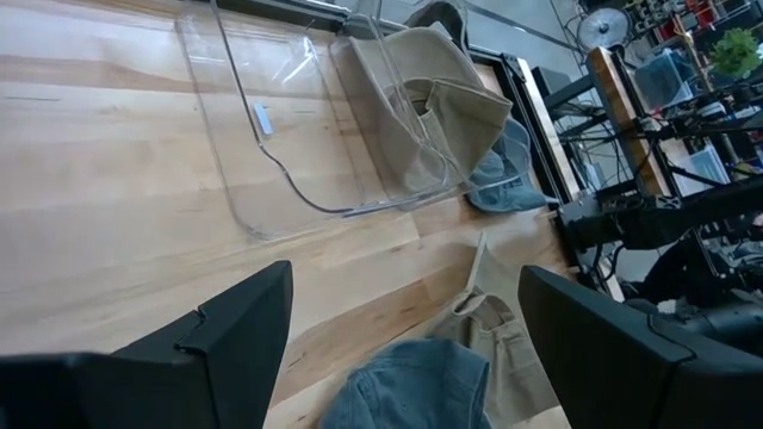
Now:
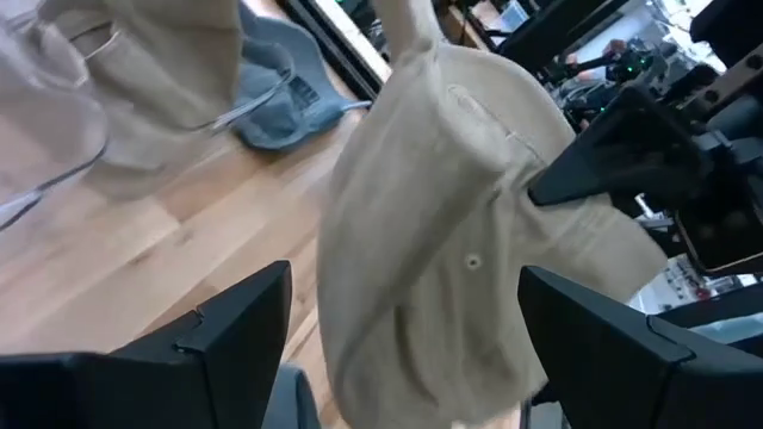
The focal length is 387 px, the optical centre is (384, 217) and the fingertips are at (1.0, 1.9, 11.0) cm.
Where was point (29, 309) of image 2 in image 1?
[341, 254]
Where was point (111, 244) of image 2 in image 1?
[387, 234]
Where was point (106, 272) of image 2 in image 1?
[381, 249]
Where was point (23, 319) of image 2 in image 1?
[334, 259]
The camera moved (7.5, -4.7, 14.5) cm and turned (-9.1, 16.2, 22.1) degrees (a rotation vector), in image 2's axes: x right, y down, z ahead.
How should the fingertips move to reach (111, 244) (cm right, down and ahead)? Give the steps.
Match in image 1: (387, 234)
Lens distortion: small
With the camera's turn undone = (387, 234) rotated by (9.1, -16.2, -22.1) degrees = (272, 192)
Shift in x = 272 − 111 = 161 px
Pixels from centre = 272 − 384 = -112 px
Depth = (focal length × move right − pixels from centre × move ahead) / shift = (387 × 7.5 − (-112) × 14.5) / 161 = (2902.5 − (-1624)) / 161 = 4526.5 / 161 = 28.1 cm
Right of the camera ≈ -20.1 cm
Down from the camera ≈ 2.0 cm
Offset = (right, down, depth) − fingertips = (-20.1, 2.0, 28.1) − (1.0, 1.9, 11.0) = (-21.1, 0.1, 17.1) cm
Would the fingertips close on that exact spot? no
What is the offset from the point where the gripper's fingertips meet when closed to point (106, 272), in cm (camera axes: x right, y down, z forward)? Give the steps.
Match in image 1: (381, 249)
Lens distortion: small
With the camera's turn undone = (381, 249) rotated by (9.1, -16.2, -22.1) degrees = (272, 209)
Shift in x = 272 − 106 = 166 px
Pixels from centre = 272 − 384 = -112 px
Depth = (focal length × move right − pixels from centre × move ahead) / shift = (387 × 7.5 − (-112) × 14.5) / 166 = (2902.5 − (-1624)) / 166 = 4526.5 / 166 = 27.3 cm
Right of the camera ≈ -19.9 cm
Down from the camera ≈ 3.9 cm
Offset = (right, down, depth) − fingertips = (-19.9, 3.9, 27.3) − (1.0, 1.9, 11.0) = (-20.9, 2.0, 16.3) cm
Would the fingertips close on that exact spot? no
